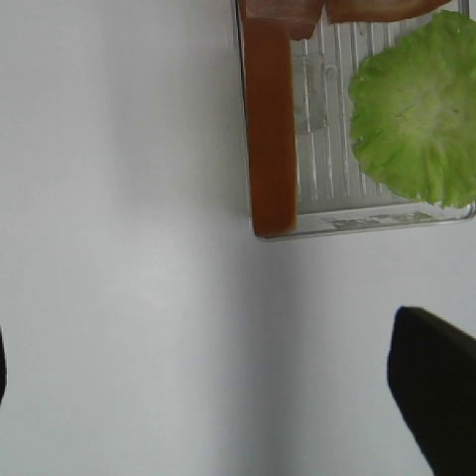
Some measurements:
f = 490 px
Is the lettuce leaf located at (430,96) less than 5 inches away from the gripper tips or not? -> No.
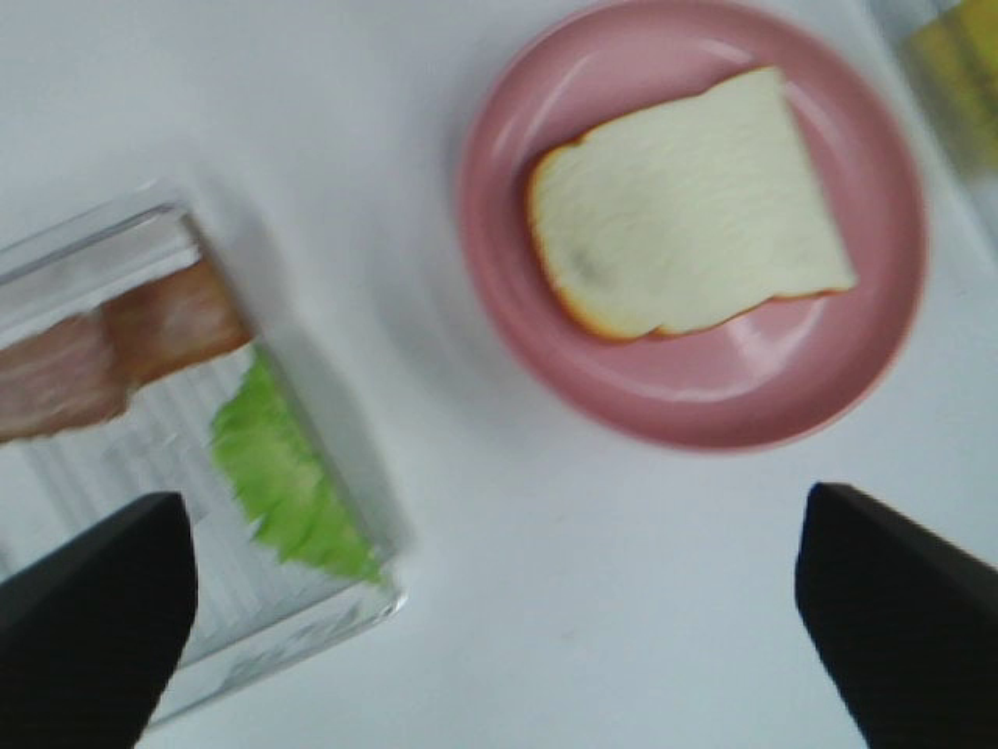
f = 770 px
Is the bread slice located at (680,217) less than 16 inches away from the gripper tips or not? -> Yes.
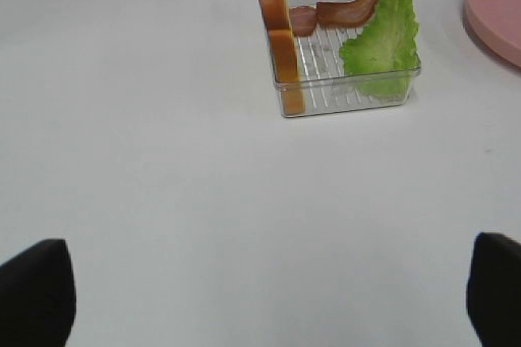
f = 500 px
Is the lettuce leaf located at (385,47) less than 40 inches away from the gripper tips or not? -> Yes.
